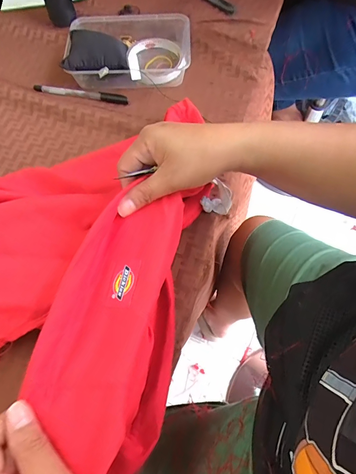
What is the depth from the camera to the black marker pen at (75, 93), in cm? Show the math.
Edges: (33, 87), (128, 100)
True span across the line of sight ~ 13.6 cm
Apparent span = sqrt((128 - 33)**2 + (100 - 87)**2) = 96 px
Focal length ~ 320 px
Depth = focal length * true span / apparent span = 320 * 13.6 / 96 = 45.3 cm
